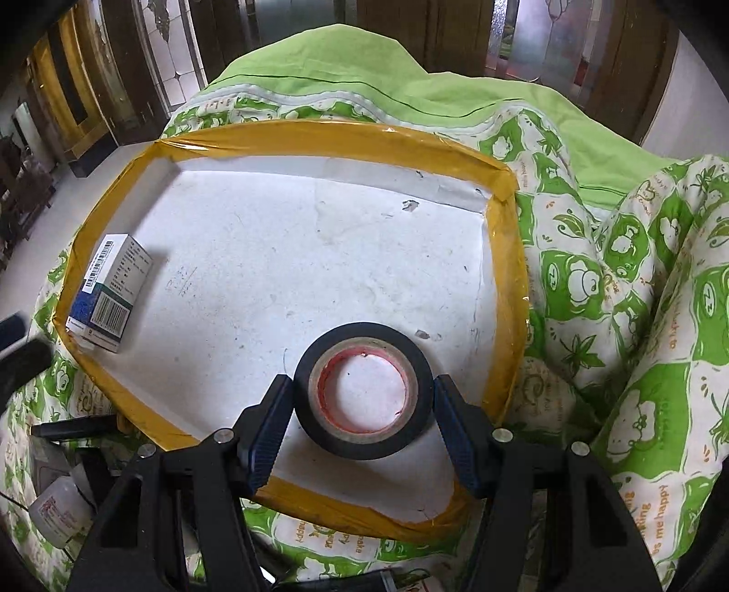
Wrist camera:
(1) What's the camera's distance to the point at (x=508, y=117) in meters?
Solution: approximately 0.159 m
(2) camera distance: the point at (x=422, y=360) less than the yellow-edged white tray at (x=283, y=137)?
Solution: yes
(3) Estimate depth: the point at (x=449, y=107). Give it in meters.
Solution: approximately 0.223 m
